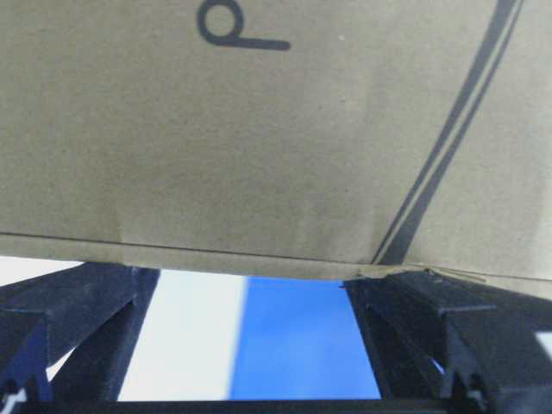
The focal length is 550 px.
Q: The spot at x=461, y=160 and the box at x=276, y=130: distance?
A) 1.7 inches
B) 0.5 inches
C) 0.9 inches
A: A)
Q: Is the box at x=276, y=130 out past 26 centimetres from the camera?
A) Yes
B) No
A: B)
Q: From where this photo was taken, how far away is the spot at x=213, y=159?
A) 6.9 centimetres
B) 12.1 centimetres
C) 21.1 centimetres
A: B)
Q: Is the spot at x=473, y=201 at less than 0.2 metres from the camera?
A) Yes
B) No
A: A)
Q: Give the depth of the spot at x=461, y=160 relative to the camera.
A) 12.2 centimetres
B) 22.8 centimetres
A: A)
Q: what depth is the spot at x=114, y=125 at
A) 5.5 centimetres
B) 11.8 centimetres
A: B)
